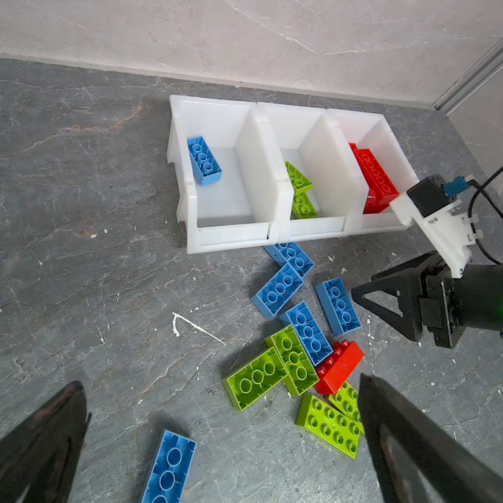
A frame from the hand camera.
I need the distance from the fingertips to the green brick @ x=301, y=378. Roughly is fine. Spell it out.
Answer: twenty-five centimetres
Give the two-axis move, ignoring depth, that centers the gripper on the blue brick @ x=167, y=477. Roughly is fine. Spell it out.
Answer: left five centimetres and down twenty centimetres
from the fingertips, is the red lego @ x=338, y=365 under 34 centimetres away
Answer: yes
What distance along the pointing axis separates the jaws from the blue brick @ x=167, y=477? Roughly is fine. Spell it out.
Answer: seven centimetres
